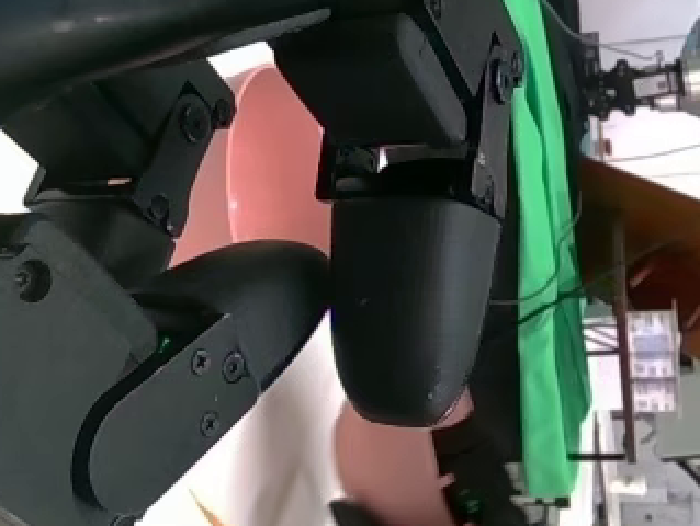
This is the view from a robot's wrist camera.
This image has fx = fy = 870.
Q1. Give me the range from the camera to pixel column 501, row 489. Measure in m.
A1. 0.389 m

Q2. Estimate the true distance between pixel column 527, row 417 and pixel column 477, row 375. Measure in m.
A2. 0.082 m

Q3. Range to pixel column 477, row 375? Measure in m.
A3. 1.093 m

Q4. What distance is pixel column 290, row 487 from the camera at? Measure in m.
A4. 0.503 m

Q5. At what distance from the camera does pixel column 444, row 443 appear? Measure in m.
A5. 0.406 m

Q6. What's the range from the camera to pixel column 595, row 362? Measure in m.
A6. 1.664 m

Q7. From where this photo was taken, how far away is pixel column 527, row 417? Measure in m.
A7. 1.092 m

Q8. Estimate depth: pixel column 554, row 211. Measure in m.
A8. 1.072 m

